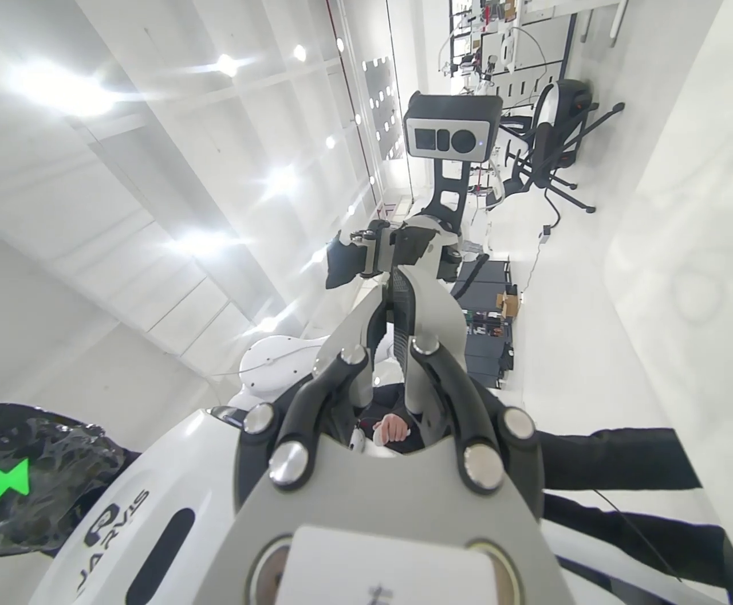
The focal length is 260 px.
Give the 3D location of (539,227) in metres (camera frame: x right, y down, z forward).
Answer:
(1.930, -0.707, 3.246)

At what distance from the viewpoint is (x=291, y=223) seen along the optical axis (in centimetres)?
444.6

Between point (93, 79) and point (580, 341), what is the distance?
4.99m

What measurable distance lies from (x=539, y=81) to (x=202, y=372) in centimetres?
526.5

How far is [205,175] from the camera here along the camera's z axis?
3.21m

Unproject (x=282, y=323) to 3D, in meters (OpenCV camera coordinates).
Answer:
(-1.810, 0.697, 4.350)

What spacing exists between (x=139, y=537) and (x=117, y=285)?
3536mm

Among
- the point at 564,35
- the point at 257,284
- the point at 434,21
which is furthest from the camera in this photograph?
the point at 434,21

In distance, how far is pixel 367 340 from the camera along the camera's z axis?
94mm

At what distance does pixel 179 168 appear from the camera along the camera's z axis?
3035 mm

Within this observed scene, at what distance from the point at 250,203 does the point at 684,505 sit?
4.69m

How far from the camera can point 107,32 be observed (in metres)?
2.44

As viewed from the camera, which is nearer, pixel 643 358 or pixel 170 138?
pixel 643 358

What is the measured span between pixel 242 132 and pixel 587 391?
4886mm

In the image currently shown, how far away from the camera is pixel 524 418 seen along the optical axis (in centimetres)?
6.8

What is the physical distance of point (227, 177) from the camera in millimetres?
3445

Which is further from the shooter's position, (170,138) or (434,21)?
(434,21)

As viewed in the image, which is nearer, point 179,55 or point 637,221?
point 637,221

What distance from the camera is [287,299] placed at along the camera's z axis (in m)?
4.41

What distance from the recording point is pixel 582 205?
1945mm

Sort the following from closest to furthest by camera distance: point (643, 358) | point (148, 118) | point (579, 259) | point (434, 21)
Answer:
point (643, 358), point (579, 259), point (148, 118), point (434, 21)

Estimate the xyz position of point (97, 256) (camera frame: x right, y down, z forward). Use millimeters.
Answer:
(-2885, -265, 2527)

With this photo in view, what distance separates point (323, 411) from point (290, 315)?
473.8cm
